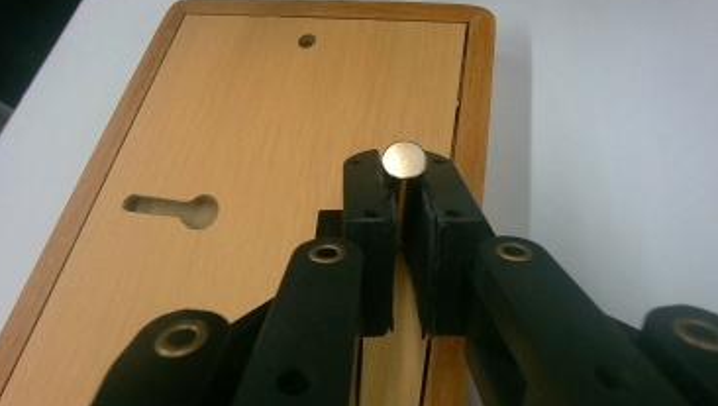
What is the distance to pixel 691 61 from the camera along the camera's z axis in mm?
123

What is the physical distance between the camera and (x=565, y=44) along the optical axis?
14.8 centimetres

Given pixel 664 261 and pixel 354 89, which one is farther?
pixel 354 89

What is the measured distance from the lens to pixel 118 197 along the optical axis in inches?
5.59

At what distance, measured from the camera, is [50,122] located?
1.131 ft

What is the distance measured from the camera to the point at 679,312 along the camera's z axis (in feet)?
0.208

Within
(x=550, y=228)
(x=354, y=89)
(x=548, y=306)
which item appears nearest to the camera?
(x=548, y=306)

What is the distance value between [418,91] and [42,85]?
16.06 inches

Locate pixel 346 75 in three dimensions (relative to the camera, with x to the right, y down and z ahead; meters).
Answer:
(-0.004, -0.045, 0.151)

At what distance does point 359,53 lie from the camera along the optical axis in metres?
0.155

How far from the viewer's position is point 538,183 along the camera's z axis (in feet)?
0.422

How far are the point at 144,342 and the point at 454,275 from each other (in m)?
0.055

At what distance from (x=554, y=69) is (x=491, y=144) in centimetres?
3.4

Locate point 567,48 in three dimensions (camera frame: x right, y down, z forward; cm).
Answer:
(7.3, -5.4, 14.6)

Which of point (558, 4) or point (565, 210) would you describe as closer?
point (565, 210)

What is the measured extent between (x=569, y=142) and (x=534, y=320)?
88mm

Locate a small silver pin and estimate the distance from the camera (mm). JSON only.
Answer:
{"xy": [403, 157], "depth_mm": 100}

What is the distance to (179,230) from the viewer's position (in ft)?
0.427
